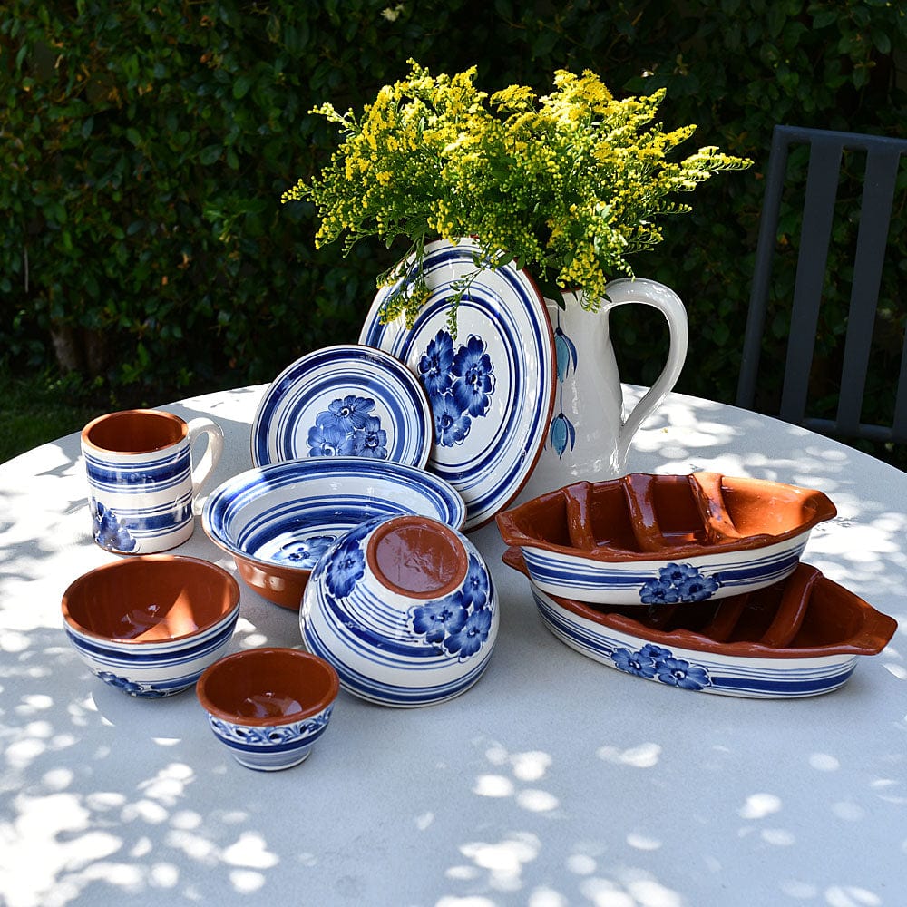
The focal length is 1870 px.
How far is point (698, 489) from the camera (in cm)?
163.3
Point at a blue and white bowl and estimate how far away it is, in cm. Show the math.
Pixel: (314, 513)
Edges: (212, 541), (444, 481)
Apparent size = √((444 − 212)² + (541 − 481)²) = 240 px
Actual size ≈ 21.8 cm
Depth = focal length × actual size / apparent size = 1870 × 21.8 / 240 = 169.9 cm
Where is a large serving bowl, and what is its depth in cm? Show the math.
Pixel: (729, 638)
Edges: (547, 627), (887, 643)
Apparent size = √((887 − 547)² + (643 − 627)²) = 340 px
Actual size ≈ 27.7 cm
Depth = focal length × actual size / apparent size = 1870 × 27.7 / 340 = 152.3 cm
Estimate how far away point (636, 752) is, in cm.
144.5
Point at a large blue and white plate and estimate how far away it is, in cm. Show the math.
Pixel: (476, 373)
Edges: (449, 242), (501, 509)
Apparent size = √((501 − 449)² + (509 − 242)²) = 272 px
Actual size ≈ 25.2 cm
Depth = focal length × actual size / apparent size = 1870 × 25.2 / 272 = 173.2 cm
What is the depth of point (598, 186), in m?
1.587
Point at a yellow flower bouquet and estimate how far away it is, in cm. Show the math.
Pixel: (508, 177)
Edges: (287, 191), (751, 162)
Apparent size = √((751 − 287)² + (191 − 162)²) = 465 px
Actual size ≈ 40.3 cm
Depth = focal length × actual size / apparent size = 1870 × 40.3 / 465 = 162.1 cm
